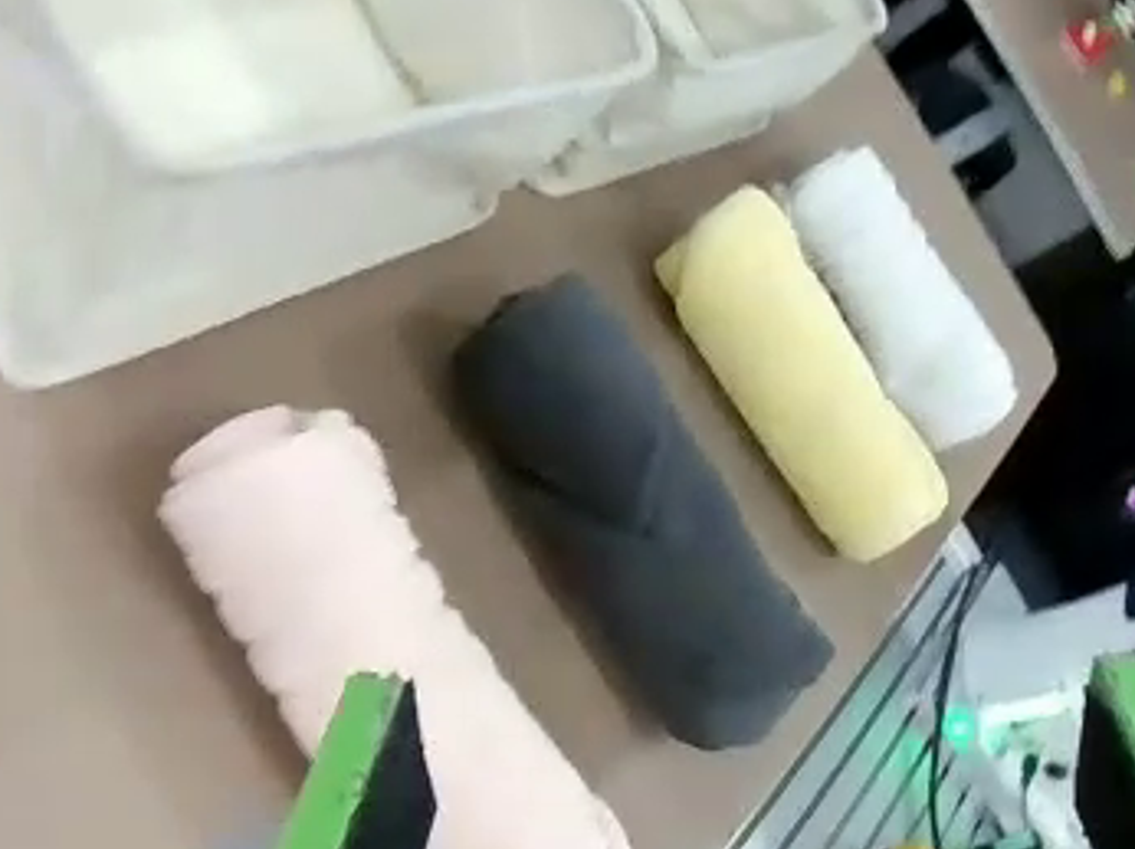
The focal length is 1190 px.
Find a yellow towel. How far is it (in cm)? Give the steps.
Position in the image: (762, 322)
Endpoints: (702, 221), (900, 542)
Span in the image = √((900 − 702)² + (542 − 221)²) = 377 px
True span ≈ 20.5 cm
Depth = focal length × true span ÷ span in the image = 1190 × 20.5 ÷ 377 = 64.7 cm
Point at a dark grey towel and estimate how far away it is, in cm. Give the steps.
Position in the image: (611, 480)
Endpoints: (500, 310), (770, 728)
Span in the image = √((770 − 500)² + (728 − 310)²) = 498 px
True span ≈ 20.7 cm
Depth = focal length × true span ÷ span in the image = 1190 × 20.7 ÷ 498 = 49.5 cm
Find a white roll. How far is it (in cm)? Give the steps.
Position in the image: (939, 362)
Endpoints: (813, 167), (984, 431)
Span in the image = √((984 − 813)² + (431 − 167)²) = 315 px
True span ≈ 20.3 cm
Depth = focal length × true span ÷ span in the image = 1190 × 20.3 ÷ 315 = 76.7 cm
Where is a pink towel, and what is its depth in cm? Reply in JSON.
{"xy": [290, 529], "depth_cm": 35.3}
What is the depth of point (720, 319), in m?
0.626
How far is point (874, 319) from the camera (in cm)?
74.2
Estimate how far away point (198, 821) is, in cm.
34.2
